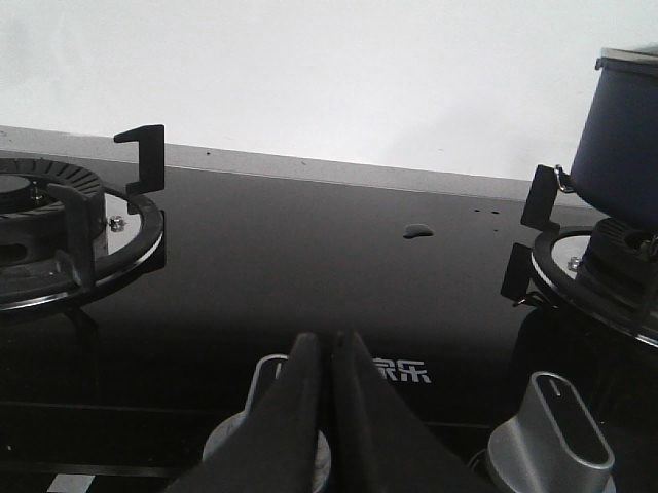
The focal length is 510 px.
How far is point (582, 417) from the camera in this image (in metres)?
0.167

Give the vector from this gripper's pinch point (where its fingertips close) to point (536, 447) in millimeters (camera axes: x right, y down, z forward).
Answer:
(70, 41, 55)

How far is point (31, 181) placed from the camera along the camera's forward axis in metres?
0.324

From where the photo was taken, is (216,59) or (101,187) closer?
(101,187)

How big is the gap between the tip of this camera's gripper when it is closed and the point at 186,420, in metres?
0.110

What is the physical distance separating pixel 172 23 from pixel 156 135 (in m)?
0.196

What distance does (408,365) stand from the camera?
9.70 inches

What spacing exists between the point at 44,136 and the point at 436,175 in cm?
41.6

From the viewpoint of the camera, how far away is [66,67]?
1.687ft

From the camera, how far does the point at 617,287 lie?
31.0cm

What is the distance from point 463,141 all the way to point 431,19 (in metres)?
0.135

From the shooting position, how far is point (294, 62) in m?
0.525

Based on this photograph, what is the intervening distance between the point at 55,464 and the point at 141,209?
20.9cm

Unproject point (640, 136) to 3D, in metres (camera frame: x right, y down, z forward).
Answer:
(0.165, -0.048, 0.272)

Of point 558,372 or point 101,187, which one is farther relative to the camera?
point 101,187

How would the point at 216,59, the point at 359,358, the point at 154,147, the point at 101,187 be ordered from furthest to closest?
1. the point at 216,59
2. the point at 154,147
3. the point at 101,187
4. the point at 359,358

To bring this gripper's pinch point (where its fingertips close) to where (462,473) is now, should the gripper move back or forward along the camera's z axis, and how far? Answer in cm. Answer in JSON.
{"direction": "back", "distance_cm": 5.1}

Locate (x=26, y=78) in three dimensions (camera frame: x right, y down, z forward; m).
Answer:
(-0.306, -0.149, 0.517)

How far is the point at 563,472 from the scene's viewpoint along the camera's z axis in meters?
0.156

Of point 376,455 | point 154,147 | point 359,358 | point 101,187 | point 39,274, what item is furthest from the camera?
point 154,147

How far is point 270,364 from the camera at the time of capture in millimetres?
178

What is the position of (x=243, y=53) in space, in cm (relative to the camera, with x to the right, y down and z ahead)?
(-8.8, -17.5, 51.8)

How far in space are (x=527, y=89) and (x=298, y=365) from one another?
0.537 meters

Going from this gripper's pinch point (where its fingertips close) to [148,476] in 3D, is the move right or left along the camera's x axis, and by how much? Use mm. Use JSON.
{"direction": "left", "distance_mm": 62}

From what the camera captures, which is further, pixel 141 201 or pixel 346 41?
pixel 346 41

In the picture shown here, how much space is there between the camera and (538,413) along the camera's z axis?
6.87 inches

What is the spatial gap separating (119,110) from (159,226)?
0.250 metres
